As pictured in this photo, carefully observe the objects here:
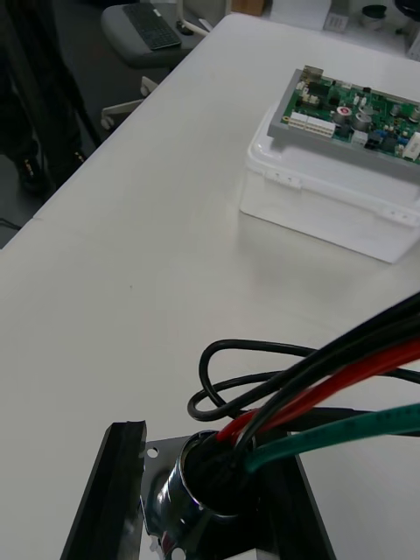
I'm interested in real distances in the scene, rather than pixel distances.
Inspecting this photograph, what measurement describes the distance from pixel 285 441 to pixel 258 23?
1170mm

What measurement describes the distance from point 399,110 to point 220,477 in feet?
1.58

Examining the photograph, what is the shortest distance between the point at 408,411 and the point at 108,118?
202.5 centimetres

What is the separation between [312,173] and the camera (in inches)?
16.12

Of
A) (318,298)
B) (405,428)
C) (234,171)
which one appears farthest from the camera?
(234,171)

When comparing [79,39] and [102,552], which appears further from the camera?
[79,39]

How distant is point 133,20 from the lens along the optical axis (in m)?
1.37

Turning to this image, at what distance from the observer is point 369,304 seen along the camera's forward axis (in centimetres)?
43.2

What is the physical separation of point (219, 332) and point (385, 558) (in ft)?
0.80

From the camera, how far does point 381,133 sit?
1.267ft

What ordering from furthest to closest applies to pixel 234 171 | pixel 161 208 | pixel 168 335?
pixel 234 171 > pixel 161 208 > pixel 168 335

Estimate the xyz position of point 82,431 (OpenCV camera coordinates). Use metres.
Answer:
(-0.117, 0.144, 0.320)

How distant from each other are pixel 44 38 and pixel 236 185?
69.5cm

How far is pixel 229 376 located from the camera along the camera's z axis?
36.4cm

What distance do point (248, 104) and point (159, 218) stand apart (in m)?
0.37

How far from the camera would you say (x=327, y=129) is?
0.38m

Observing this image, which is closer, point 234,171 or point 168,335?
point 168,335

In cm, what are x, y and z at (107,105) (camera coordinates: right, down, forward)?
(-58.4, -101.6, 199.5)

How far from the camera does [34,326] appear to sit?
1.234 ft

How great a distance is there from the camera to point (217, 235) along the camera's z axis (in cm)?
47.7

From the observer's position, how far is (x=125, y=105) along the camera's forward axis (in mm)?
1786

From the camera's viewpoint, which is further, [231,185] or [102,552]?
[231,185]

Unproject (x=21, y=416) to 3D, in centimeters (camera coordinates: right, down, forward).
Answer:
(-17.6, 13.0, 32.2)
